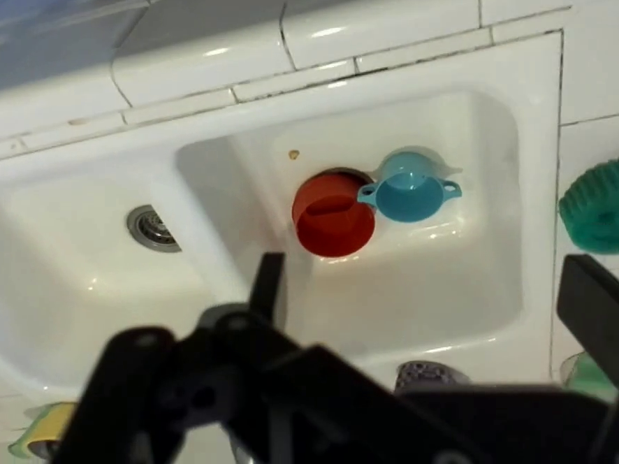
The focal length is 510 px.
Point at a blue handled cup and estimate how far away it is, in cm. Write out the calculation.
Position in the image: (410, 193)
Opposite edges: (387, 216), (435, 165)
Size in pixels = √((435 − 387)² + (216 − 165)²) = 70 px
Physical size ≈ 10.3 cm
Depth = focal length × physical size / size in pixels = 510 × 10.3 / 70 = 75.0 cm
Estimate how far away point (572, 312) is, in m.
0.154
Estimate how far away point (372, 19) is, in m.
0.406
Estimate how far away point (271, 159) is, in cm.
75.2
